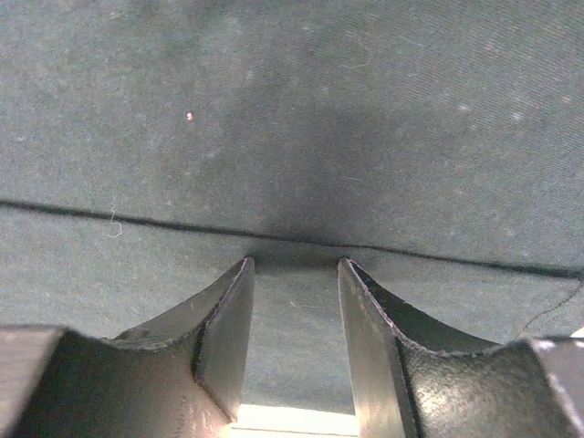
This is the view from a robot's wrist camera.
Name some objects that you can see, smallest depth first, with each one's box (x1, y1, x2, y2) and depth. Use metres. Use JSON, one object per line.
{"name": "dark gray fabric", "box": [0, 0, 584, 268], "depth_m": 0.111}
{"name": "dark gray fabric", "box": [0, 209, 584, 412], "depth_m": 0.167}

